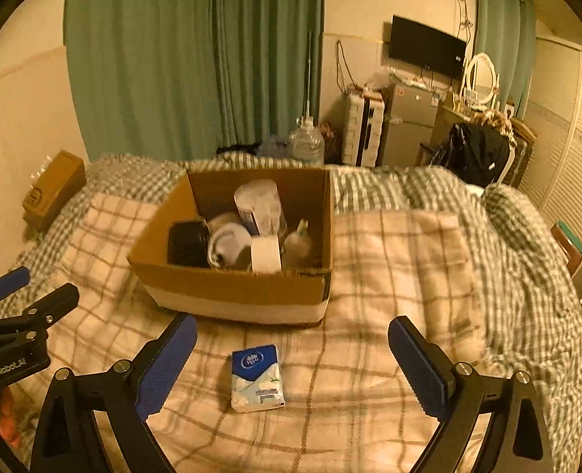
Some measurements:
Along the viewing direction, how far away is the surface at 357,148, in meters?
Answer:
Looks like 1.765 m.
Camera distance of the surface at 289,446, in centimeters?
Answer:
15.8 cm, roughly.
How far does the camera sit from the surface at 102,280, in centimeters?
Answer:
That's 31.6 cm.
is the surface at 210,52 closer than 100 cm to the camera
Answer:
No.
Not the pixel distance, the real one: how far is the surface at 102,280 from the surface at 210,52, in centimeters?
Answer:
208.6 cm or so.
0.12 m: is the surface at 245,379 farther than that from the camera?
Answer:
Yes.
